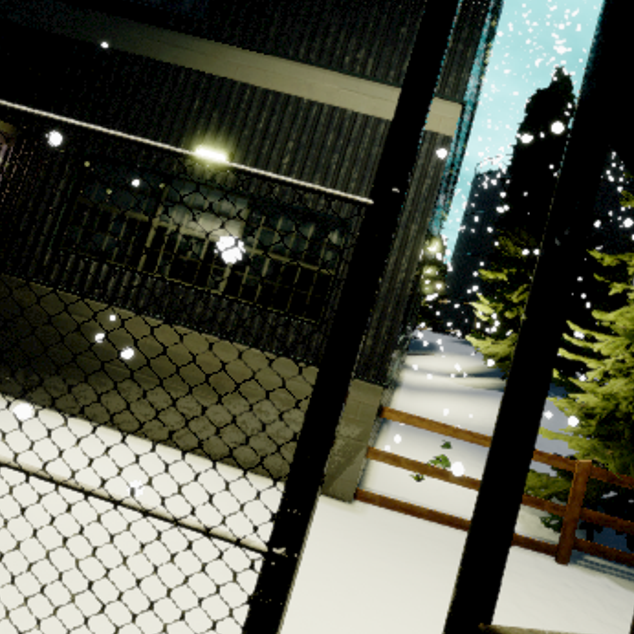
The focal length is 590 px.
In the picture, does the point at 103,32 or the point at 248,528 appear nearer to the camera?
the point at 248,528

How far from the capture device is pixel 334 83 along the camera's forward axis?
7.91 m

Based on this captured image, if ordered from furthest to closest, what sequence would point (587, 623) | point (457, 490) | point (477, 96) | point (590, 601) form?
point (477, 96) → point (457, 490) → point (590, 601) → point (587, 623)

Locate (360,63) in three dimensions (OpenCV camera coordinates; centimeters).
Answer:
(61, -360, 784)

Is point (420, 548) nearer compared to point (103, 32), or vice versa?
point (420, 548)

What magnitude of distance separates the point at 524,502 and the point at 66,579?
5430 millimetres

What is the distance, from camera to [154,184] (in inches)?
337

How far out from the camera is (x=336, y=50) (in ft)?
25.9

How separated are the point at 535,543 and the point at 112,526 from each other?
518 cm

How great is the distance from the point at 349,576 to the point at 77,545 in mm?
2432

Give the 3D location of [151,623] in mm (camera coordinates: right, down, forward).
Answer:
(-1106, 2090, 4698)

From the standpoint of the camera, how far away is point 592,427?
27.7ft

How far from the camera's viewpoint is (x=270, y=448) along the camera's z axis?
8.14 m

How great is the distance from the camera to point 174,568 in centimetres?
550

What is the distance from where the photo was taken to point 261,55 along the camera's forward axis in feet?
26.6

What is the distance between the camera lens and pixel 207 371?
8280 millimetres

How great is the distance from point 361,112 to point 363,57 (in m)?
0.81

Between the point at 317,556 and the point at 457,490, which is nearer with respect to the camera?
the point at 317,556

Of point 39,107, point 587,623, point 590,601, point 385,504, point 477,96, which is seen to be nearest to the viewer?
point 587,623

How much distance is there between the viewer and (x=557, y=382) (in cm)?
906

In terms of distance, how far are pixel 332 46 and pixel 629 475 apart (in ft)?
23.8

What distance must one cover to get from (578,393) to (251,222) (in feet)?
19.8

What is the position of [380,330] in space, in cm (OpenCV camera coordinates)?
(88, 14, 785)
